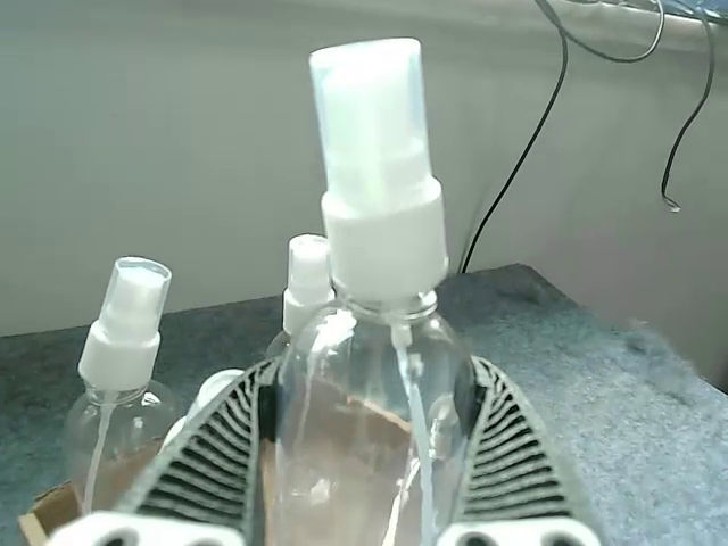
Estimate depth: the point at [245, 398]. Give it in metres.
0.105 metres
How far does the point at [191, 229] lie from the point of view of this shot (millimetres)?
404 millimetres
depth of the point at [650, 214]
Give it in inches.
24.5 inches
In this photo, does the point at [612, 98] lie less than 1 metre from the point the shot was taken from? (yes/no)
Yes
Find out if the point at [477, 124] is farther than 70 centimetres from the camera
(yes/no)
No
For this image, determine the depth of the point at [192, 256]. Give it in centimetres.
41.4 centimetres
